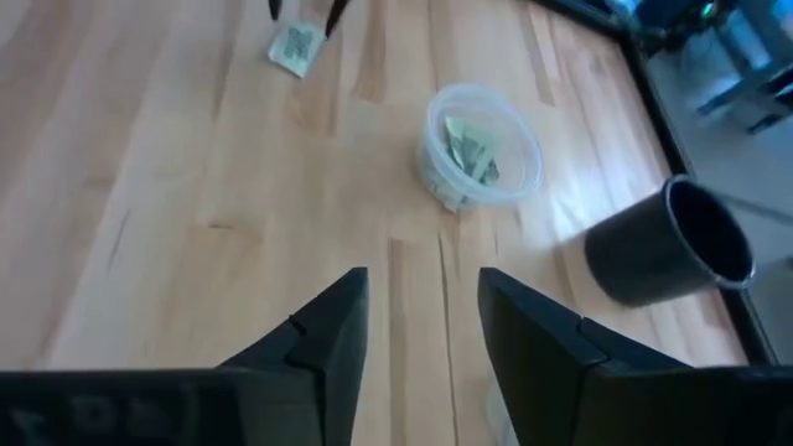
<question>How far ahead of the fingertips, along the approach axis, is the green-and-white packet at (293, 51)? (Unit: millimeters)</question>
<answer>270 millimeters</answer>
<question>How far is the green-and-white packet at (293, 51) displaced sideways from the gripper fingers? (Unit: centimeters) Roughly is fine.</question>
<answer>Left by 10 centimeters</answer>
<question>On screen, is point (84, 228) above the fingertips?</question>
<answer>Yes</answer>
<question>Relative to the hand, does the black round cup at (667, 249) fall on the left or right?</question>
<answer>Right</answer>
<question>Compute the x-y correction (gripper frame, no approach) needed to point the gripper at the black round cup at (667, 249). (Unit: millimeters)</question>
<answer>Right by 201 millimeters; down by 74 millimeters</answer>
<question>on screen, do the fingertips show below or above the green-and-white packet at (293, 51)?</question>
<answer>Below</answer>
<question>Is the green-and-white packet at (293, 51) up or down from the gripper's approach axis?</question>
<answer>Up</answer>
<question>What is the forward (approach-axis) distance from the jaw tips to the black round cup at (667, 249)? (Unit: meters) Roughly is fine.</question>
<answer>0.19 meters</answer>
